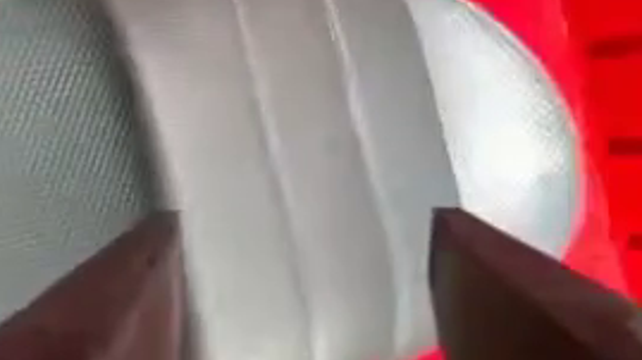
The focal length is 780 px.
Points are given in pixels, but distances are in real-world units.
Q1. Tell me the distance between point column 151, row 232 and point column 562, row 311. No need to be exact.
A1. 47 millimetres

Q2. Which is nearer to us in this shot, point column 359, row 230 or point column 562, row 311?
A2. point column 562, row 311

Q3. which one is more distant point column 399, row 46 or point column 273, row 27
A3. point column 399, row 46

